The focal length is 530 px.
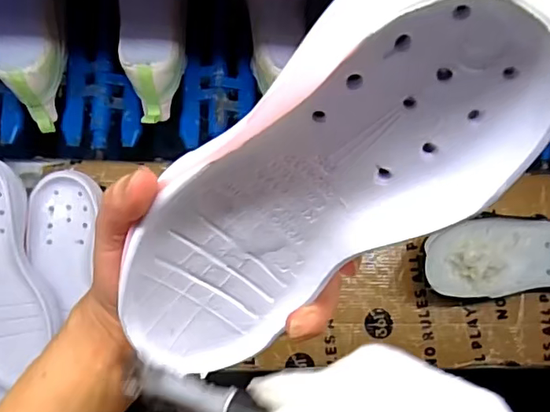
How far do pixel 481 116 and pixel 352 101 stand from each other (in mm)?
42

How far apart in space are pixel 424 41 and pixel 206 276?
0.14 meters

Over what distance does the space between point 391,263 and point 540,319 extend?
18.7cm

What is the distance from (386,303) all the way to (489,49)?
1.533 ft

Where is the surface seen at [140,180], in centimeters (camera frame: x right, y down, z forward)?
(-5.1, -0.9, 20.2)

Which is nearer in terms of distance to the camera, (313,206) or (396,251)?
(313,206)

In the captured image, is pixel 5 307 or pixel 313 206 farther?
pixel 5 307

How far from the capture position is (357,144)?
0.611 ft

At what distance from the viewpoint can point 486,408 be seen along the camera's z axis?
21.3 cm

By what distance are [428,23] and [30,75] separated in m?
0.51

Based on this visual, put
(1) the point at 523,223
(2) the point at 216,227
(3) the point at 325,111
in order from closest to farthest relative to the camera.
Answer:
(3) the point at 325,111, (2) the point at 216,227, (1) the point at 523,223

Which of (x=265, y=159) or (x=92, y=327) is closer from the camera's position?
(x=265, y=159)

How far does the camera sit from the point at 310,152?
7.57 inches

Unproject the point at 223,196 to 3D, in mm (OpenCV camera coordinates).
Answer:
(-21, -4, 215)

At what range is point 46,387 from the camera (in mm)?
265

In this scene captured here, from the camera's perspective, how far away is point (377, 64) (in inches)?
6.58

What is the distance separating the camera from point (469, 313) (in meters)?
0.60

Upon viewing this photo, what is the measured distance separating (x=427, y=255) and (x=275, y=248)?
1.192ft

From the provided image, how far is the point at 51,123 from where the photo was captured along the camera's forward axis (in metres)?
0.62

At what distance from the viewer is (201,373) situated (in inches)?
10.46

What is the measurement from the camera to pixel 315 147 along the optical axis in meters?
0.19

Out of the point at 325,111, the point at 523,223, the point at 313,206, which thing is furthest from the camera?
the point at 523,223

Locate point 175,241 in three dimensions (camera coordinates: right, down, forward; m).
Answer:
(-0.045, 0.016, 0.238)
